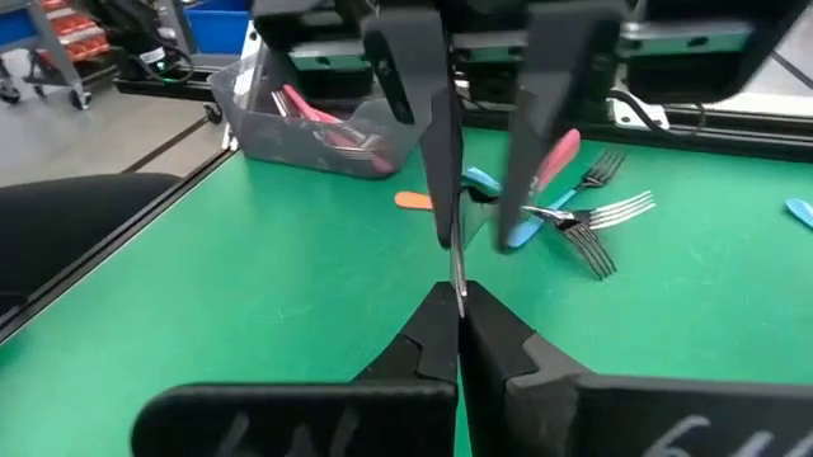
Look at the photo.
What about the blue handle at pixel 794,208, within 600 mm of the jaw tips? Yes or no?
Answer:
Yes
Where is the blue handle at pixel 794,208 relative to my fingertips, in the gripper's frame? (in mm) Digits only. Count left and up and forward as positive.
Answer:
-303, -45, 227
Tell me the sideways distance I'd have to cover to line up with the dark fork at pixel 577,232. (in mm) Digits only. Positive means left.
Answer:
-112
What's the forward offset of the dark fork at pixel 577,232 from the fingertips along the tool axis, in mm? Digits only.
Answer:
194
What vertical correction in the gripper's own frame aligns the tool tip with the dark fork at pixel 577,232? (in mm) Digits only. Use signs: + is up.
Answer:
-54
